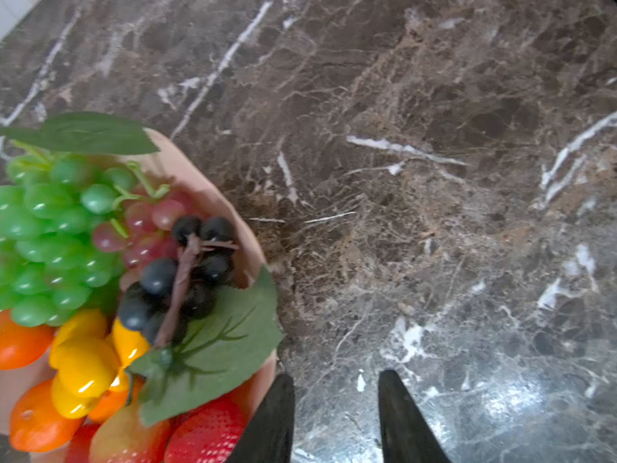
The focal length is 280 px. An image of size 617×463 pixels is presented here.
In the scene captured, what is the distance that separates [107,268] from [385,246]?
0.192 metres

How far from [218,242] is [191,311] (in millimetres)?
36

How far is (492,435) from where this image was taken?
6.69 inches

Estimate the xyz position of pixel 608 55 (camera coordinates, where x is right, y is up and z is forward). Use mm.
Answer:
(184, 102, 151)

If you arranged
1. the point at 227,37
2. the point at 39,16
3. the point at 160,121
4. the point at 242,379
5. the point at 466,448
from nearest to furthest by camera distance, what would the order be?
the point at 242,379 < the point at 466,448 < the point at 227,37 < the point at 160,121 < the point at 39,16

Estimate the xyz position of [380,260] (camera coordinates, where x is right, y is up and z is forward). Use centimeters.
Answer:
(5.2, -1.9, 19.5)

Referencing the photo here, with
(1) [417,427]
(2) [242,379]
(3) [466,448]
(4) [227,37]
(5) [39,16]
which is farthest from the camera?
(5) [39,16]

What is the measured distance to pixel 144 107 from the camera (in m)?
0.268

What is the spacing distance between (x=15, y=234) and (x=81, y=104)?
185mm

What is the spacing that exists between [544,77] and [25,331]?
38.4cm

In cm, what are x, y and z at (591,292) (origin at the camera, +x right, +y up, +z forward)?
(17.2, -3.5, 15.2)

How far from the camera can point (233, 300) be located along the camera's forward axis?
0.155m

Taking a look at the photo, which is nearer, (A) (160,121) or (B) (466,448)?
(B) (466,448)

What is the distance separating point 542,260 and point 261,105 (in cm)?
22.6

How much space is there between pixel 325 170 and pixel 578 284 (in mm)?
178

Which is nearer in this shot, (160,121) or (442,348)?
(442,348)

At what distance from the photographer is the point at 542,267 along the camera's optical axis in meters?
0.161

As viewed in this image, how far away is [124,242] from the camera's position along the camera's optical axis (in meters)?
0.186

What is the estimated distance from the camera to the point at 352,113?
20.4cm

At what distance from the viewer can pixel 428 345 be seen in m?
0.184

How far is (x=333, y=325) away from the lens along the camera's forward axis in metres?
0.206

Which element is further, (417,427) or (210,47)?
(210,47)

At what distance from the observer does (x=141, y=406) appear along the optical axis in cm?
11.5
